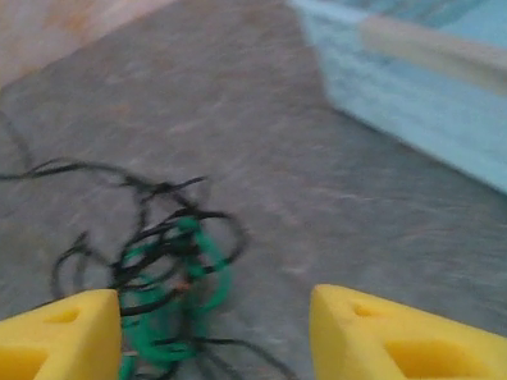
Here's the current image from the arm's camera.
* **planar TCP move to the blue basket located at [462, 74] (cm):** 9.9 to the right, 0.3 up
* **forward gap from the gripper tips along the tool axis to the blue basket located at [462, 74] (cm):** 11.6
